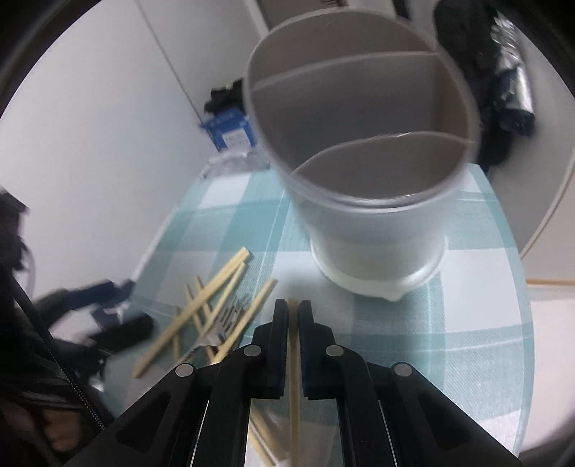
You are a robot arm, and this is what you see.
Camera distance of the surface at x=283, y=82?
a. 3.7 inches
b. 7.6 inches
a
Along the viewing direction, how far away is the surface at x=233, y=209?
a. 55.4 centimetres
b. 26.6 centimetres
b
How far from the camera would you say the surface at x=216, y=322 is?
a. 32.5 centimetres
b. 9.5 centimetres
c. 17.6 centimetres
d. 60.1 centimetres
c
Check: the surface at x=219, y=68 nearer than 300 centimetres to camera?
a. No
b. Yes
b
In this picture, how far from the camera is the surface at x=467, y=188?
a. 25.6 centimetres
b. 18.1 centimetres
b
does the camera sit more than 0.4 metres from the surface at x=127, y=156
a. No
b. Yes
b
